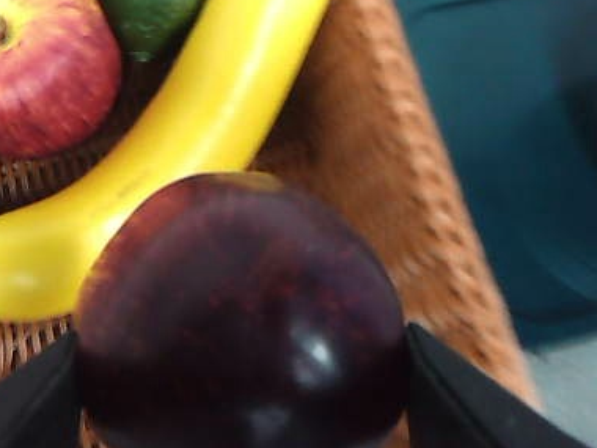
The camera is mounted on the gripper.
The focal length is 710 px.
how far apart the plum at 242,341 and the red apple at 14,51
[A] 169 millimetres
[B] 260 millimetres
[A]
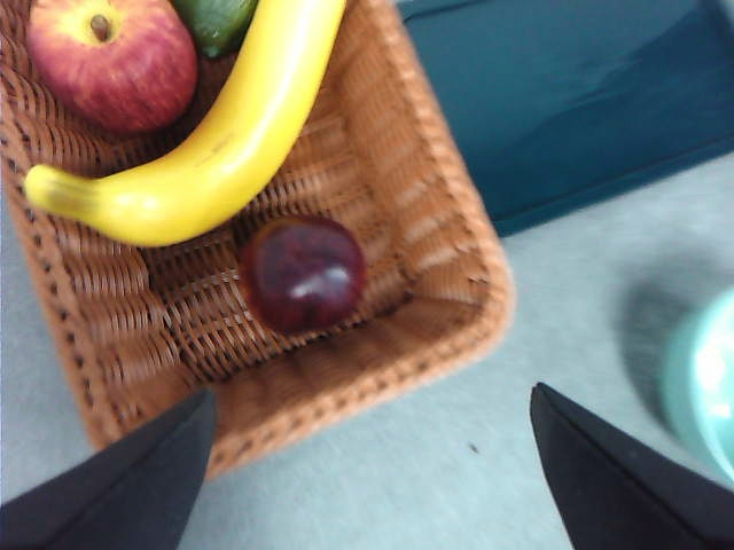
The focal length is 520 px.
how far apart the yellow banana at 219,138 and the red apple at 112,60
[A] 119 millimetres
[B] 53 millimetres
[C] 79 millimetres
[B]
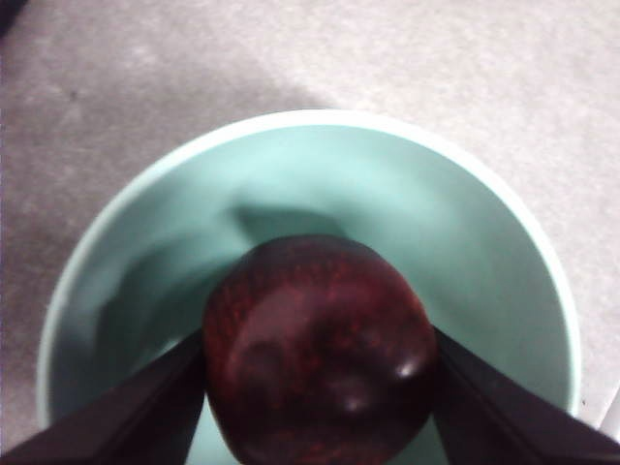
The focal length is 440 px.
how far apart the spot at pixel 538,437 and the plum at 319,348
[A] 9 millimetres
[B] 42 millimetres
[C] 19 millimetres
[B]
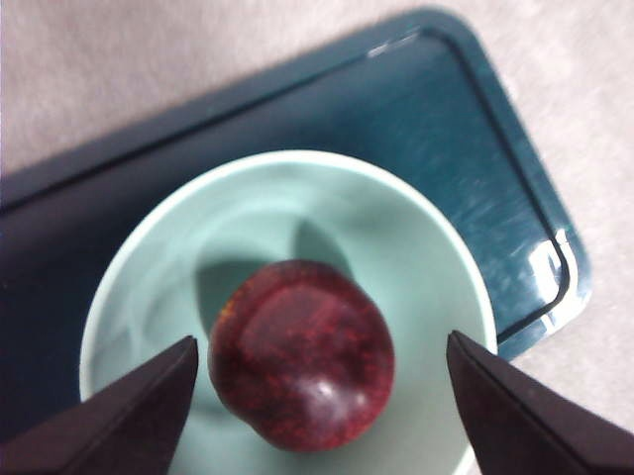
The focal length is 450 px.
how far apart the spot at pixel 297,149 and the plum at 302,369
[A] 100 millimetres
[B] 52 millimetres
[A]
